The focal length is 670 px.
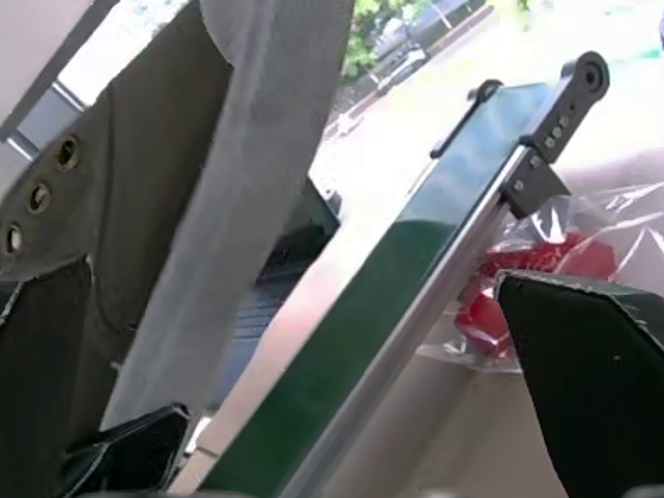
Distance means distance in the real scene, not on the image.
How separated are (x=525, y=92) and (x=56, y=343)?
469 mm

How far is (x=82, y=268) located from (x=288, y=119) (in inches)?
2.91

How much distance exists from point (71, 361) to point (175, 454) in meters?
0.093

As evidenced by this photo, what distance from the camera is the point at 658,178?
461 millimetres

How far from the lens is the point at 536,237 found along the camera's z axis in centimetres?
45.1

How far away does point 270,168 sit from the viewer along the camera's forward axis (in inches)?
6.20

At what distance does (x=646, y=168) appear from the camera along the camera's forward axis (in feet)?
1.563

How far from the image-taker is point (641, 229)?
16.96 inches

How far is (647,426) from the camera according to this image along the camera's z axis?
0.074 m

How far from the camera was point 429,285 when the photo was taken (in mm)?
412

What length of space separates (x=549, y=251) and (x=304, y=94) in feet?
1.032

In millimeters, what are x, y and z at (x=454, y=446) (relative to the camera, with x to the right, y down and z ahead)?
(73, 119, 418)

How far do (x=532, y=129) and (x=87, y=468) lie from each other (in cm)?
38.8

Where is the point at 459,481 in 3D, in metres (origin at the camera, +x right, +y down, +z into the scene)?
(0.072, 0.133, 0.395)

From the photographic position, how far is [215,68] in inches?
6.05

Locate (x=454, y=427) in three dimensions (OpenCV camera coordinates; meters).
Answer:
(0.075, 0.111, 0.429)

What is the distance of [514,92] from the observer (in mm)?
501

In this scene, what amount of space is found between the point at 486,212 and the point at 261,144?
11.95 inches
